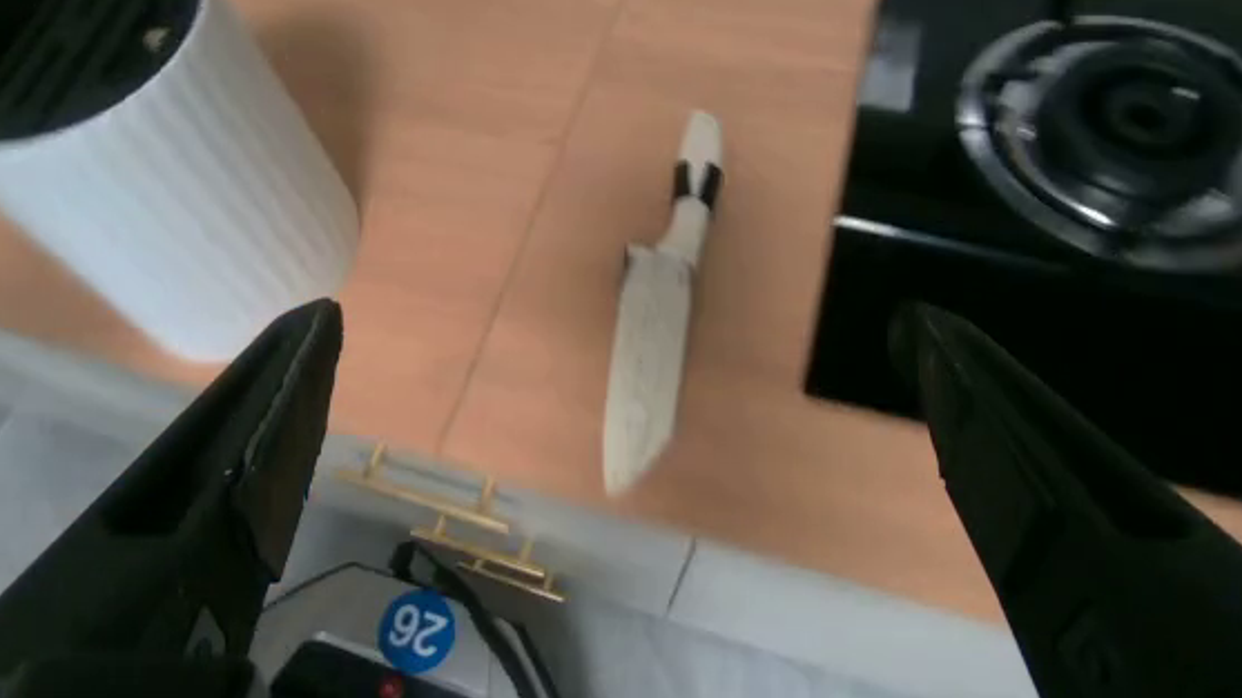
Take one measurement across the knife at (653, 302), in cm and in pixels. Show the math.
True size ≈ 4.6 cm
Edge pixels: (620, 296), (693, 310)
Apparent size = sqrt((693 - 620)^2 + (310 - 296)^2) = 74 px
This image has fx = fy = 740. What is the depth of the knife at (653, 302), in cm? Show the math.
Depth = focal length * true size / apparent size = 740 * 4.6 / 74 = 46.0 cm
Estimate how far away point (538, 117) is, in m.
0.541
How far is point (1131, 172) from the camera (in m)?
0.469
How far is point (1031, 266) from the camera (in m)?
0.458
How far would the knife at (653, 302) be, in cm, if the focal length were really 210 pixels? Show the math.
Depth = focal length * true size / apparent size = 210 * 4.6 / 74 = 13.1 cm
